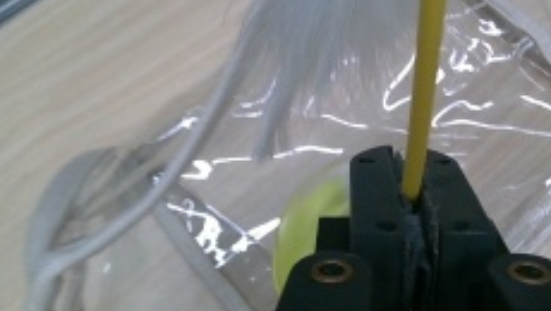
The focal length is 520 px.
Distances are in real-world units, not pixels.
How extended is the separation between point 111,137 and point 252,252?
0.116 meters

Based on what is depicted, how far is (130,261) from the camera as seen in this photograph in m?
0.317

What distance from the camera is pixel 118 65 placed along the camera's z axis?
355mm

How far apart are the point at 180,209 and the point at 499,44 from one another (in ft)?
0.723

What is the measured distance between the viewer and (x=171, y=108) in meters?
0.341

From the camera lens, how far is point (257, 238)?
308 millimetres

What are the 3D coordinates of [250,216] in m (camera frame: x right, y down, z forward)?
(-0.014, 0.036, 0.312)

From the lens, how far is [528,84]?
30.2 centimetres

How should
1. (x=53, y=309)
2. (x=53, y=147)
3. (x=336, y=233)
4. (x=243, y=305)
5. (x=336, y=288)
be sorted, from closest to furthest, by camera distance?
(x=336, y=288), (x=336, y=233), (x=53, y=309), (x=243, y=305), (x=53, y=147)

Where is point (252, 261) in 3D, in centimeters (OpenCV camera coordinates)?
(-1.2, 6.2, 30.4)

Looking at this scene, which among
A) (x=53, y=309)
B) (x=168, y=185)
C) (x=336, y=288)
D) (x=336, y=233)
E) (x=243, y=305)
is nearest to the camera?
(x=336, y=288)

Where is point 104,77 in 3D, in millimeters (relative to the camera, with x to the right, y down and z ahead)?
(-108, -50, 354)

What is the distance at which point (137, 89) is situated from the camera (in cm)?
34.8

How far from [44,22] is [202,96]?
4.85 inches

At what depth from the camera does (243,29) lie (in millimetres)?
342

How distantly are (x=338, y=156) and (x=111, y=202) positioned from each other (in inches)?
5.47

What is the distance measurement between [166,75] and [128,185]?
7.4 centimetres

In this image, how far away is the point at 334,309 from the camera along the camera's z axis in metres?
0.065

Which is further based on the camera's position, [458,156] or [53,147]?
[53,147]

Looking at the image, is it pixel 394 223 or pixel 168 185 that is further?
pixel 168 185

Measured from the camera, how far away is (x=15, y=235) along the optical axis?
0.334m

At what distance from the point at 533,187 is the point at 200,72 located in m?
0.218

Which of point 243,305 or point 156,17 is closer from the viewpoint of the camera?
point 243,305
